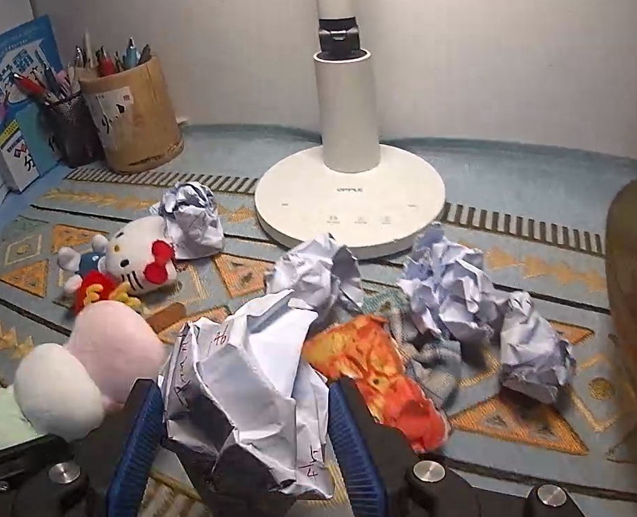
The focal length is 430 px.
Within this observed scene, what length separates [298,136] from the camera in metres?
0.449

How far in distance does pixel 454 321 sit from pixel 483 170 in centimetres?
20.9

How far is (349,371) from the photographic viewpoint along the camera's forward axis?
0.203 meters

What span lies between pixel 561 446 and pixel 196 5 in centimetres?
48.3

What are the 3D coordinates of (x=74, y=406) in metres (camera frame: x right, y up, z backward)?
(-0.103, -0.064, -0.154)

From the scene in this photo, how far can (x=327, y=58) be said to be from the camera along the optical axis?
31.2 centimetres

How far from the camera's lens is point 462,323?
219 mm

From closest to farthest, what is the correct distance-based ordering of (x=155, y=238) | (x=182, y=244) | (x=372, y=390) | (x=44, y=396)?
(x=44, y=396), (x=372, y=390), (x=155, y=238), (x=182, y=244)

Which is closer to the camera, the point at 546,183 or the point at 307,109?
the point at 546,183

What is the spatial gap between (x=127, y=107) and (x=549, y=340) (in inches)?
16.48

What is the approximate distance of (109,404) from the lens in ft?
0.555

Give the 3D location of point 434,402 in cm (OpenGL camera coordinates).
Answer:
(6.0, -7.1, -20.1)

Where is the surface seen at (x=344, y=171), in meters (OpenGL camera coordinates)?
(0.023, 0.074, -0.362)

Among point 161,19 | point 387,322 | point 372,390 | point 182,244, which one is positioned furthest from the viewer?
point 161,19

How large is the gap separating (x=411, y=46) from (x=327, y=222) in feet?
0.606

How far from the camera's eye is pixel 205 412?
0.101 meters

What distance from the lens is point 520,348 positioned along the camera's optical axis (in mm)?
194

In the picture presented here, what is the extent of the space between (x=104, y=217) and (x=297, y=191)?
7.69 inches

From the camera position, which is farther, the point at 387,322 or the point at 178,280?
the point at 178,280

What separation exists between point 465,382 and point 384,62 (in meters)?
0.285

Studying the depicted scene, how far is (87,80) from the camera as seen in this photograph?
37.5 cm

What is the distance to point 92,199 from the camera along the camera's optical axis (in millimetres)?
412

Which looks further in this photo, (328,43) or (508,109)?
(508,109)
